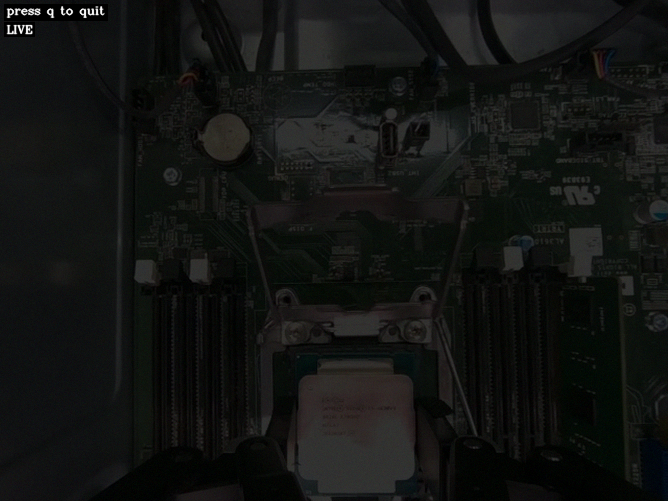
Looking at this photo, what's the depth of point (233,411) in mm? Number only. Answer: 164
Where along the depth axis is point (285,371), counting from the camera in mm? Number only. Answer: 163
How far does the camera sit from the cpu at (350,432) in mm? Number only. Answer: 152
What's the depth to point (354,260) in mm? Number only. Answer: 168
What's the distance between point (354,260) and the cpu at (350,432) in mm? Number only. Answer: 65
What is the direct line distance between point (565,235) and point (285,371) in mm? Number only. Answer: 125
